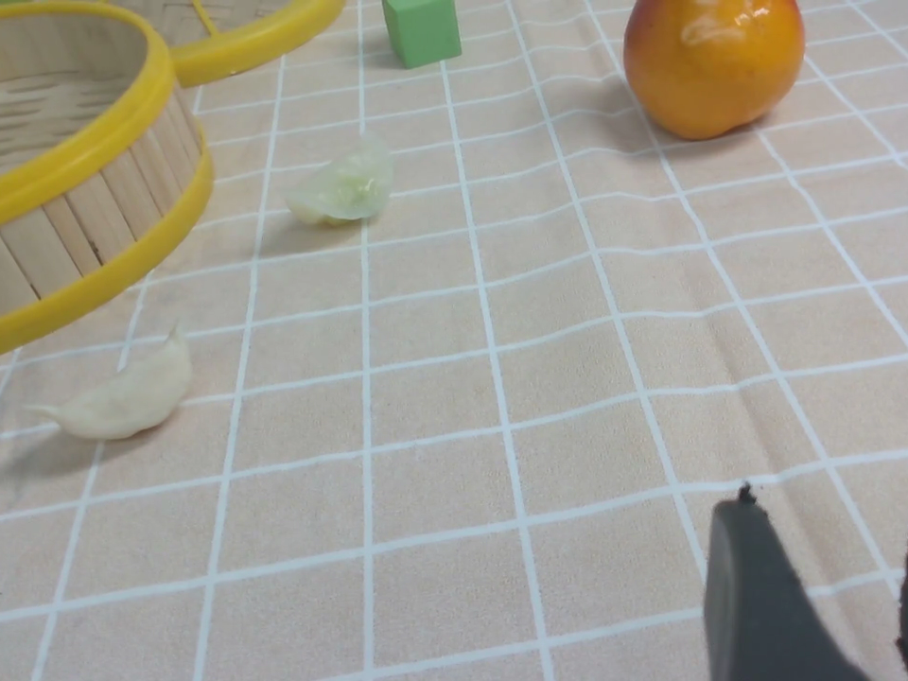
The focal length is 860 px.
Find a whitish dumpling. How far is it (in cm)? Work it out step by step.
Location: (126, 398)
Opposite edges: (63, 430), (191, 362)
Size in pixels = sqrt((191 - 63)^2 + (430 - 362)^2) = 145 px
True size ≈ 4.9 cm
Depth = focal length * true size / size in pixels = 860 * 4.9 / 145 = 29.1 cm
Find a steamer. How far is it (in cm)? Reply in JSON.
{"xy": [16, 189], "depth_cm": 32.8}
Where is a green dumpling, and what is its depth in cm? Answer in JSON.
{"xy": [342, 186], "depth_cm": 39.4}
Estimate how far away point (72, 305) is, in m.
0.362
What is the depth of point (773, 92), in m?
0.381
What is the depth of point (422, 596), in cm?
24.9
